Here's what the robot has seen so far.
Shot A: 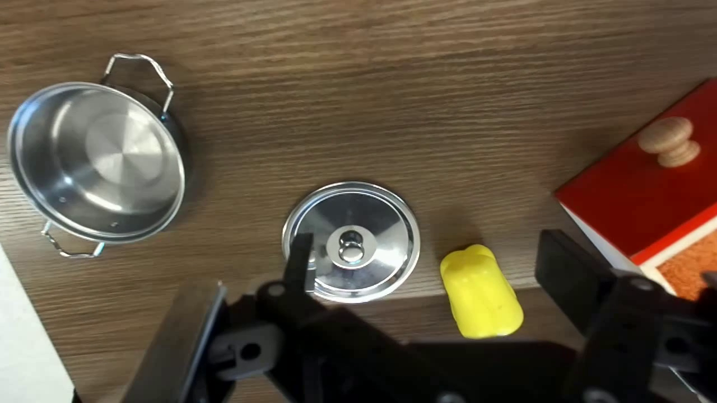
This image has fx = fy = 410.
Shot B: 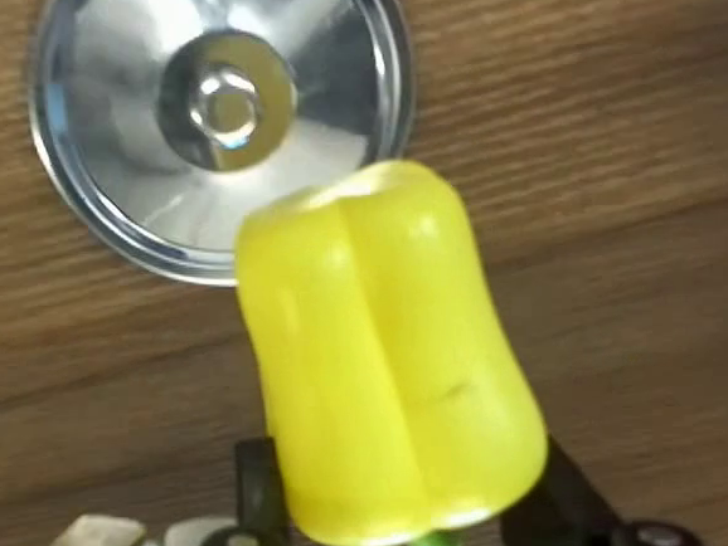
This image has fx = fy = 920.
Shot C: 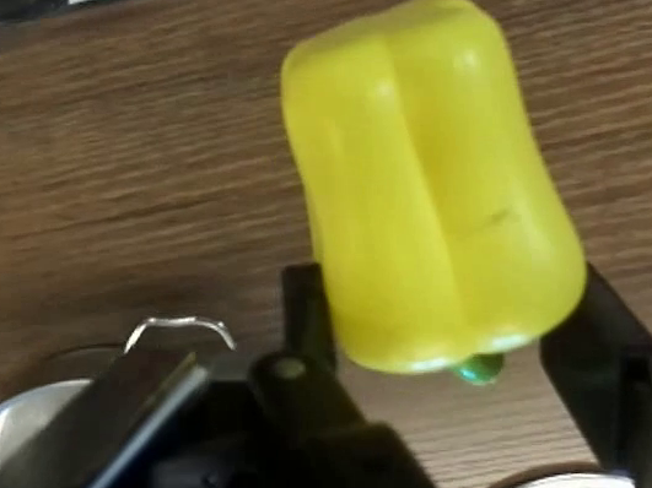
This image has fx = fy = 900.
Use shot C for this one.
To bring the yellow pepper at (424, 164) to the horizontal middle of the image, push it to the left.
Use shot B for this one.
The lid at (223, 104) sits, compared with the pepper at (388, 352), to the left in the photo.
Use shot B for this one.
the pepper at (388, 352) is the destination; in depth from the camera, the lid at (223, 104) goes closer
